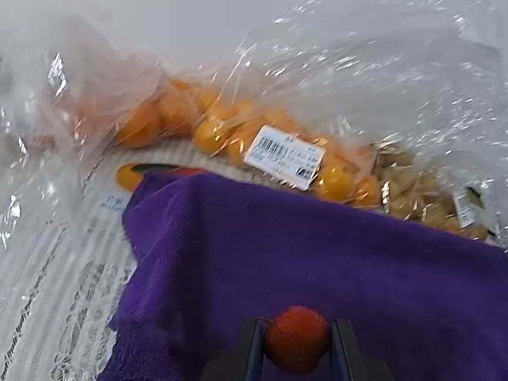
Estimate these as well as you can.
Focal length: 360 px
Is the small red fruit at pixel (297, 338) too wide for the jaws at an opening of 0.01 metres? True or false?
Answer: True.
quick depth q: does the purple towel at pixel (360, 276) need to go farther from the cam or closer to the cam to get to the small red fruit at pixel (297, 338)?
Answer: Closer.
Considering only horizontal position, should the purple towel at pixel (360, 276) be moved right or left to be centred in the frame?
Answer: Left.
